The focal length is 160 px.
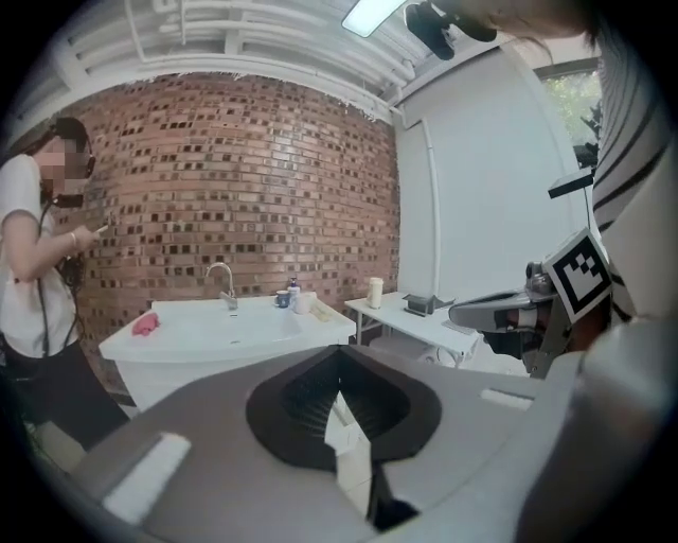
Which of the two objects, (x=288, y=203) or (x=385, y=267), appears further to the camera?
(x=385, y=267)

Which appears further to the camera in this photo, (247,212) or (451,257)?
(451,257)

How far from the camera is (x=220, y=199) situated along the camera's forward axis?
0.746 meters

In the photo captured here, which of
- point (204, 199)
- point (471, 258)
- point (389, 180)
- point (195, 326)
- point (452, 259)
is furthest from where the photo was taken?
point (389, 180)

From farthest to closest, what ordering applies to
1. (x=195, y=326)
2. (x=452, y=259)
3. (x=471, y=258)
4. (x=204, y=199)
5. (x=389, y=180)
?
(x=389, y=180), (x=452, y=259), (x=471, y=258), (x=204, y=199), (x=195, y=326)

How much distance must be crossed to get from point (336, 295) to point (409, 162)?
1.435m

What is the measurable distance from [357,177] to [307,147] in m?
0.453

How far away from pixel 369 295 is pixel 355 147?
121.3 centimetres

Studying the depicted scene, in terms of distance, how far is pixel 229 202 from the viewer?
2.532 feet

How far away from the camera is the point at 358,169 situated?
119.9 centimetres

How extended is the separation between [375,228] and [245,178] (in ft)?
3.409

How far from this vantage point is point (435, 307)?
0.905 meters

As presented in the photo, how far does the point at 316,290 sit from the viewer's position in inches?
43.62

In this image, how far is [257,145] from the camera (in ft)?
2.624

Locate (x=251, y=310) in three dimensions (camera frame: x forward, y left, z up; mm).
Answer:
(797, 480, -221)

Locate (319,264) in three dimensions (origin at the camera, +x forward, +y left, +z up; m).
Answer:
(1.103, 0.140, 0.036)

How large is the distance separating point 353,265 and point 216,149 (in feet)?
4.030

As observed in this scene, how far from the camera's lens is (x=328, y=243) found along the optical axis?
1124 mm

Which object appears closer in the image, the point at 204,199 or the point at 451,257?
the point at 204,199

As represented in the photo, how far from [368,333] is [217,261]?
1203mm

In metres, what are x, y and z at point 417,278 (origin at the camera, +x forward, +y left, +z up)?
(1.339, -0.697, -0.077)

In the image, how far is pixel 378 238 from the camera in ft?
4.465

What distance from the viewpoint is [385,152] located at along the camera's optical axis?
1.342 metres
